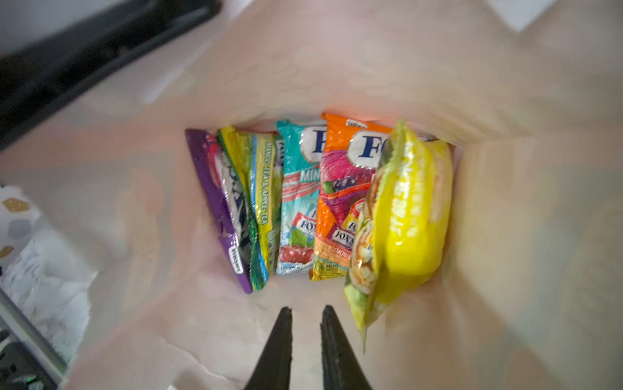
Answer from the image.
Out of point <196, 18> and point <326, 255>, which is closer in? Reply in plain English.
From the camera's viewpoint, the closer of point <196, 18> and point <326, 255> is point <196, 18>.
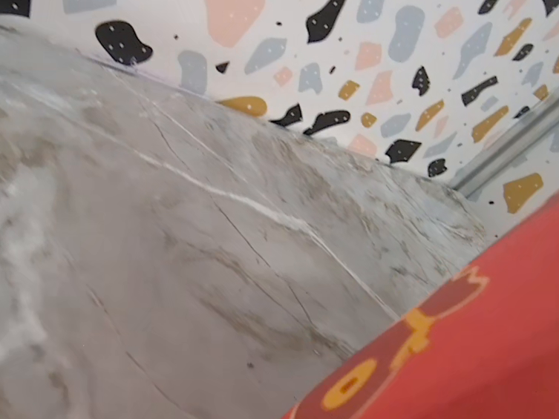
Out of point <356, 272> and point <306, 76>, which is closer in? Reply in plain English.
From the camera's viewpoint, the closer of point <356, 272> and point <306, 76> is point <356, 272>.
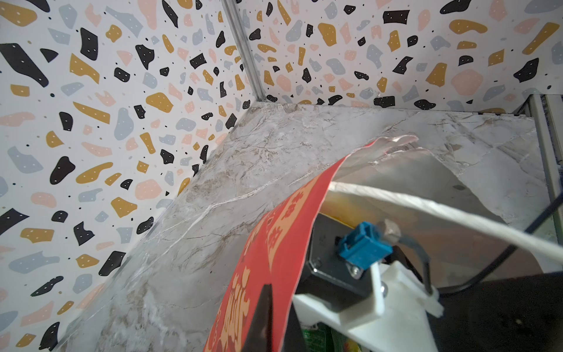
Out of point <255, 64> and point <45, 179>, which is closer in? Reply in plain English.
From the camera's viewpoint, the closer of point <255, 64> and point <45, 179> is point <45, 179>.
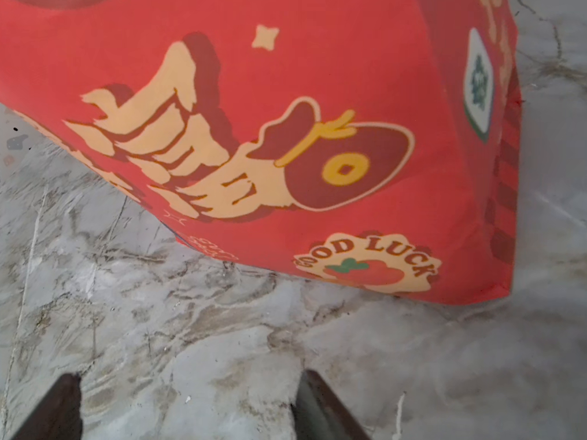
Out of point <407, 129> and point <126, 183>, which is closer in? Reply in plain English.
From the camera's viewpoint, the closer of point <407, 129> and point <126, 183> is point <407, 129>.
